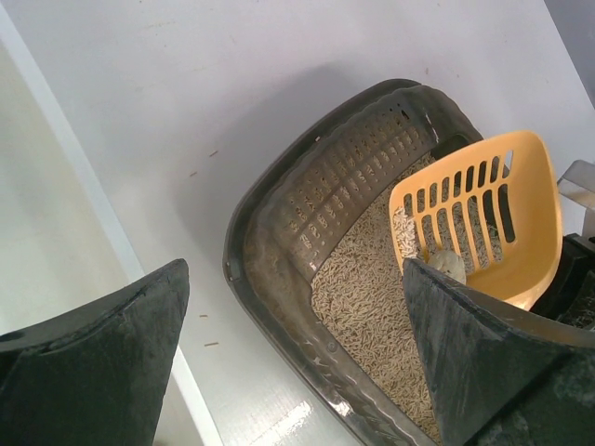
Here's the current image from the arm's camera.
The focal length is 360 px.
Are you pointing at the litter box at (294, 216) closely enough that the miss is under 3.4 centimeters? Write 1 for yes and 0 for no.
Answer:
0
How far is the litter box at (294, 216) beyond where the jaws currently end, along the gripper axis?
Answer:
approx. 8.3 centimeters
